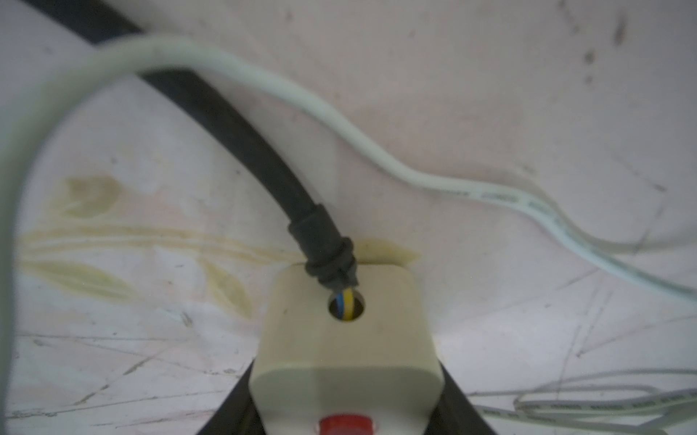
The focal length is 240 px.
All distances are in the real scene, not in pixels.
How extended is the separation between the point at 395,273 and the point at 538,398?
0.121 meters

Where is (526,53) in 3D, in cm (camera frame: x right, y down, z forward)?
(3.5, -2.9, 4.6)

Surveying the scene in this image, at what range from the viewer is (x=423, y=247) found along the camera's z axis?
7.2cm

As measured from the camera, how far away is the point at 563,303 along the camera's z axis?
0.086 m

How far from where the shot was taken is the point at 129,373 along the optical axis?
10.4 centimetres

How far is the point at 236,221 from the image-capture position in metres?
0.065

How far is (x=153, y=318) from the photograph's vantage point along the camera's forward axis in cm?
8.6

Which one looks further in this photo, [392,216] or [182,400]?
[182,400]

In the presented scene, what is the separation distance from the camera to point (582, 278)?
0.263 ft

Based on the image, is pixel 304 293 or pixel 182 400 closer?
pixel 304 293

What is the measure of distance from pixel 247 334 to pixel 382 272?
5.9 centimetres

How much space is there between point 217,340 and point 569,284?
12.7 cm

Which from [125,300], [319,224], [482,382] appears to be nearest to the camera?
[319,224]

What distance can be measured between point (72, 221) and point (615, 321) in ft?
0.592

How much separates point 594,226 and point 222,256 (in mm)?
106

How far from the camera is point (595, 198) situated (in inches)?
2.49

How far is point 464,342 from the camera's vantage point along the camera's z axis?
9.8cm

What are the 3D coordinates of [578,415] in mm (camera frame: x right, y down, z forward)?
(128, 104, 133)

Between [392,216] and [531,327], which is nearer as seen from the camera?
[392,216]

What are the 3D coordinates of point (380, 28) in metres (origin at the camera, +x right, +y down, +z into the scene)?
(0.006, -0.031, 0.044)

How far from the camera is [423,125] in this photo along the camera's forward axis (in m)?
0.053

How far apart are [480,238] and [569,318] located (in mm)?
57

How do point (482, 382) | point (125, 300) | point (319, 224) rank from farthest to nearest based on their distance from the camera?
point (482, 382)
point (125, 300)
point (319, 224)
